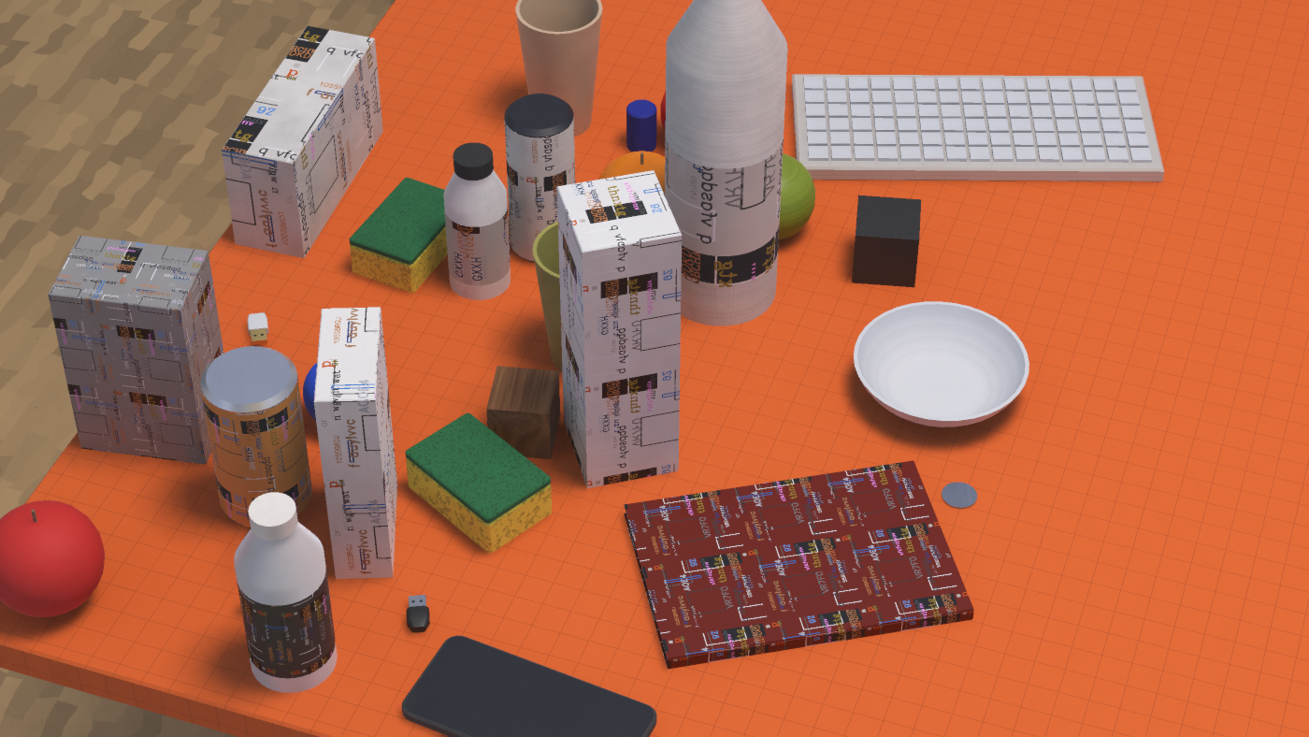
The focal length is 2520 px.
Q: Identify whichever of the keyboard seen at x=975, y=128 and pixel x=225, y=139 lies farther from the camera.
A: pixel x=225, y=139
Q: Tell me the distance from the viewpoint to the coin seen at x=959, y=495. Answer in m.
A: about 1.8 m
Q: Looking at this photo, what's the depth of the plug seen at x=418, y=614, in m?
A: about 1.7 m
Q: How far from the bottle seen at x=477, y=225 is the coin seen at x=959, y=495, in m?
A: about 0.4 m
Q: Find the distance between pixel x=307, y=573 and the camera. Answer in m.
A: about 1.6 m
